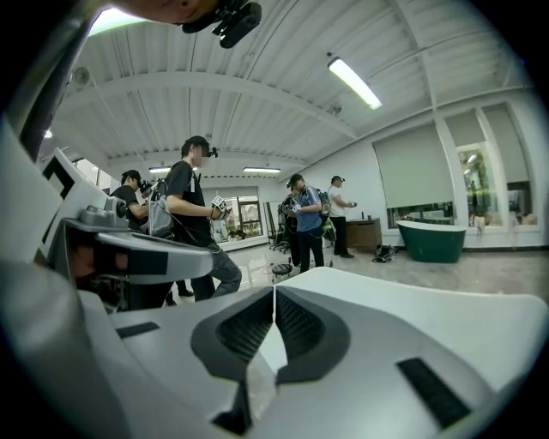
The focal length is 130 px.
i need the depth for the point at (346, 124)
Reply in plain English.
Roughly 226 cm from the viewpoint.
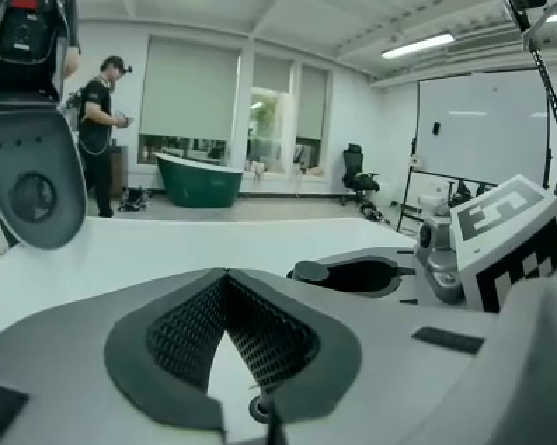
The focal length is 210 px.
i need the depth for the point at (341, 79)
Reply in plain English.
Roughly 374 cm from the viewpoint.
